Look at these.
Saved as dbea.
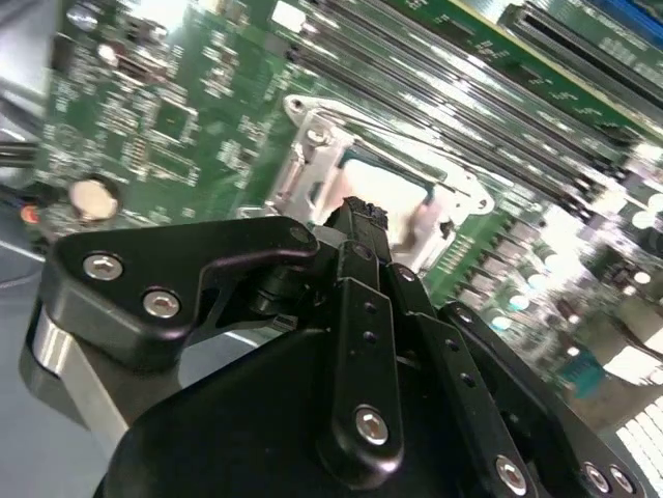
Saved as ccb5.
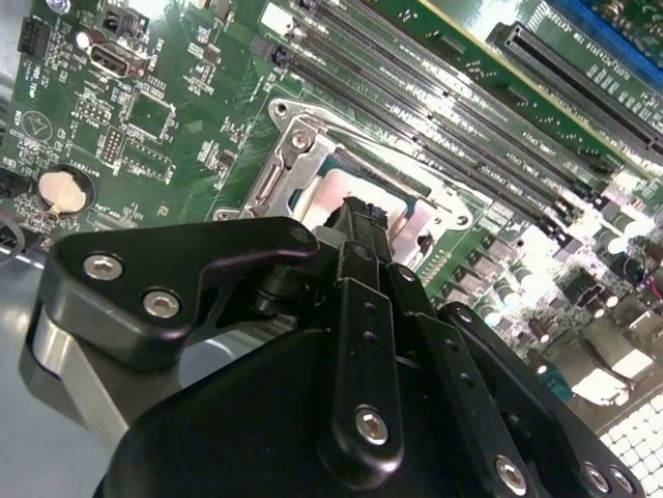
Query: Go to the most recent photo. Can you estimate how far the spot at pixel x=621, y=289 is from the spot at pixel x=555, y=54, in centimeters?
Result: 12.6
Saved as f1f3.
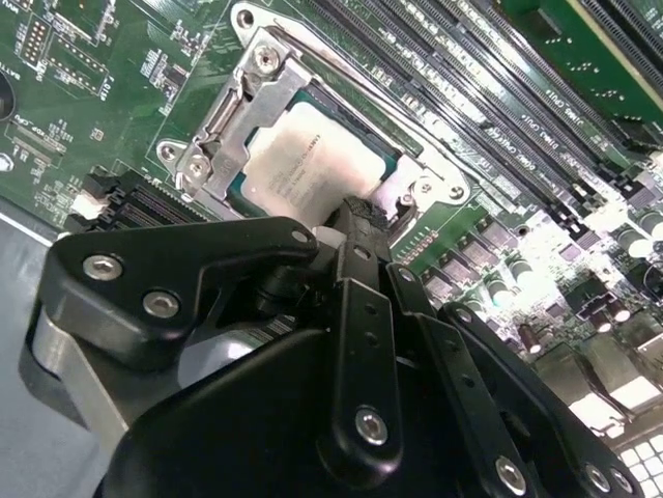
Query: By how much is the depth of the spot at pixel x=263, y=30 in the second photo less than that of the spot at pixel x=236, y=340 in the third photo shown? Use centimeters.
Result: 4.9
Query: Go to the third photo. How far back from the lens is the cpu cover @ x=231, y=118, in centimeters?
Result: 14.1
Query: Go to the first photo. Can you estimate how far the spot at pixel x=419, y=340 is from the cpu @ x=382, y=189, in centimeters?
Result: 9.5
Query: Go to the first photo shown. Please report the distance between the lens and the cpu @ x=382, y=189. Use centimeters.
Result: 17.9
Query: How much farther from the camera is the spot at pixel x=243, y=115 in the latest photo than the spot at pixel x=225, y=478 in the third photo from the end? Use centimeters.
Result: 8.7
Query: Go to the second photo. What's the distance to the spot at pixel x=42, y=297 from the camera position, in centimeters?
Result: 6.8
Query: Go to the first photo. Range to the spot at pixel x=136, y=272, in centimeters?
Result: 7.2
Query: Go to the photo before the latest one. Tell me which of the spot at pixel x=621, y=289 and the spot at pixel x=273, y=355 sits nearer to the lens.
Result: spot at pixel x=273, y=355
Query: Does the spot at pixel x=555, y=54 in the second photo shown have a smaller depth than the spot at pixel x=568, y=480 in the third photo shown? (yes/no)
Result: no
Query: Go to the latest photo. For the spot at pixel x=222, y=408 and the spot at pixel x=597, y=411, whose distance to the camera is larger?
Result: spot at pixel x=597, y=411
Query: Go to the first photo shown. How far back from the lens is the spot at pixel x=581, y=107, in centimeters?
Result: 15.0
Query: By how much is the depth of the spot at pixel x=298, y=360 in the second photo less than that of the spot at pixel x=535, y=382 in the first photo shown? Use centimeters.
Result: 2.4
